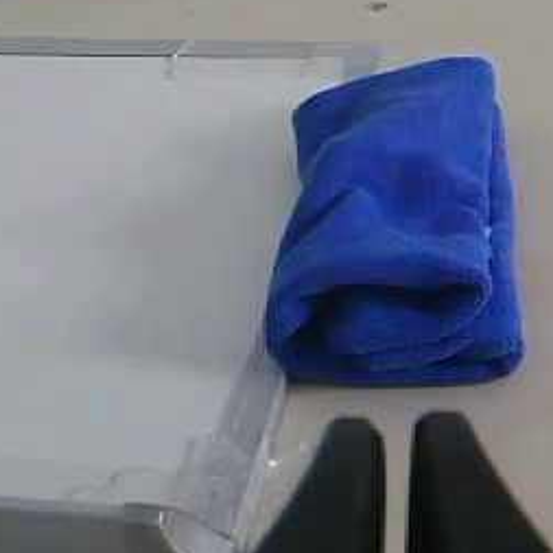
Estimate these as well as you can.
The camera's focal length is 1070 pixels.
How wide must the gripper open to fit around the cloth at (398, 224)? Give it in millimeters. 85 mm
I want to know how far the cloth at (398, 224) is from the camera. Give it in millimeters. 374 mm
